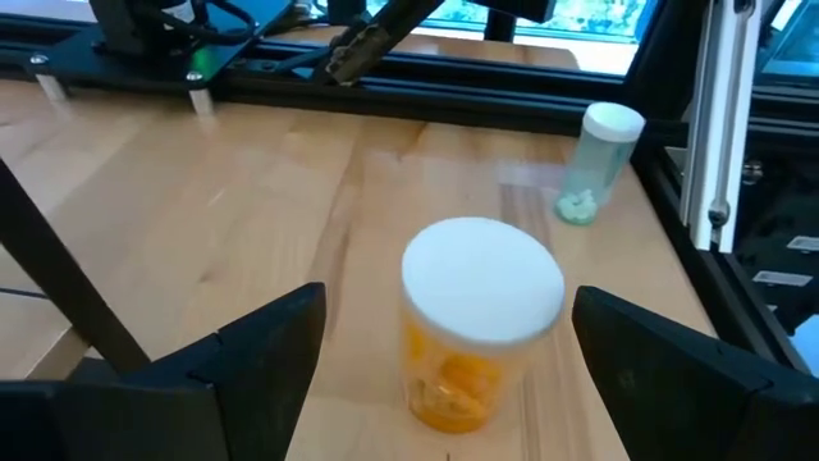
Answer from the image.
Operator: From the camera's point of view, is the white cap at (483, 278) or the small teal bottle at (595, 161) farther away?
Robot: The small teal bottle.
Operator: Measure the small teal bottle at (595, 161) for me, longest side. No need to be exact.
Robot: 7 cm.
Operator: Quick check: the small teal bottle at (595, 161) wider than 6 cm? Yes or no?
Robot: No.
